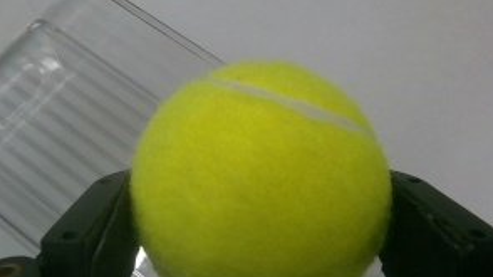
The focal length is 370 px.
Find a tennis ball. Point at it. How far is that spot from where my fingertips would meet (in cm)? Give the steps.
Where the fingertips would meet: at (250, 195), depth ~ 11.4 cm
Tennis ball: at (260, 173), depth ~ 7.4 cm
Forward = object depth - fingertip depth = 7.4 - 11.4 = -4.0 cm
Right of the fingertips ~ -0.1 cm
Down from the fingertips ~ -0.7 cm
Straight-line distance = sqrt(forward**2 + right**2 + down**2) = sqrt((-4.0)**2 + (-0.1)**2 + (-0.7)**2) = 4.1 cm
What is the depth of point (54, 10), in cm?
23.4
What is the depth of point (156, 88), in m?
0.22
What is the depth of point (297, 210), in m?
0.07
